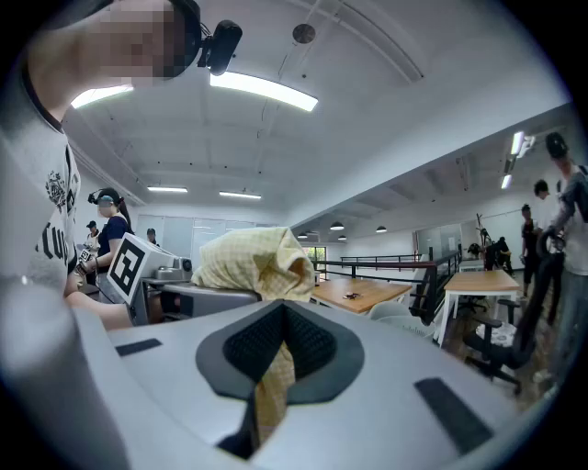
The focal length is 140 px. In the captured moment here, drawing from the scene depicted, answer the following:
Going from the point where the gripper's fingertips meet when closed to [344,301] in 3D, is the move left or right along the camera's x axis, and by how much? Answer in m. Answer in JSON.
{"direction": "right", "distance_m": 0.458}

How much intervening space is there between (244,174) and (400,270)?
24.347ft

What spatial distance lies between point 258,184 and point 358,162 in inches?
133.23

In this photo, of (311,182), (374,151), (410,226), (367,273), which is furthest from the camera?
(367,273)

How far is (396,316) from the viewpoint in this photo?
688 mm

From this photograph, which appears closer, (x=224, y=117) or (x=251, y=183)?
(x=224, y=117)

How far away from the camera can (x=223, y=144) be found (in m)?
2.85

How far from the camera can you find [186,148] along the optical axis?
2.71 m

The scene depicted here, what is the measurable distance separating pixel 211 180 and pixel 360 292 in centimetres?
497.3

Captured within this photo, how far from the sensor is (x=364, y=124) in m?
1.95

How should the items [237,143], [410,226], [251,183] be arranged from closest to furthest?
[237,143]
[251,183]
[410,226]

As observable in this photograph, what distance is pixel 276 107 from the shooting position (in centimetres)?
202.9

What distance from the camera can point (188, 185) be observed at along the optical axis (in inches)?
164.27

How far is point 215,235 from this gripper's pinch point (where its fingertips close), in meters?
5.00

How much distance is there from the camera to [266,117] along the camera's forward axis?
2244 millimetres

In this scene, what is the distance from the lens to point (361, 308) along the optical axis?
32.27 inches

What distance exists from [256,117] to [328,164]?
6.199ft

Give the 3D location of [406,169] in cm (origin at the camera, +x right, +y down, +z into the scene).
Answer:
(152.3, -85.0, 137.3)

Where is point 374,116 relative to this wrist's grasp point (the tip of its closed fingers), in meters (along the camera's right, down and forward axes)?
(1.483, -2.103, 1.614)

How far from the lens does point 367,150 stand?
1.97 meters

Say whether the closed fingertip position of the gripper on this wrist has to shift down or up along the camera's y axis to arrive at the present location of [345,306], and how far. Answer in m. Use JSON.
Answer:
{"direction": "down", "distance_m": 0.467}

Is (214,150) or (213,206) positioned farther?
(213,206)

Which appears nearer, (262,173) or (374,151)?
(374,151)

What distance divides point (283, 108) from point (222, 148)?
180.5 cm

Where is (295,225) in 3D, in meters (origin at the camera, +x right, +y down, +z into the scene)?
(0.227, -0.323, 4.588)

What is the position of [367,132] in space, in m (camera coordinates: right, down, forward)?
(1.396, -1.824, 1.943)

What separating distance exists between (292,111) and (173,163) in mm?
3653
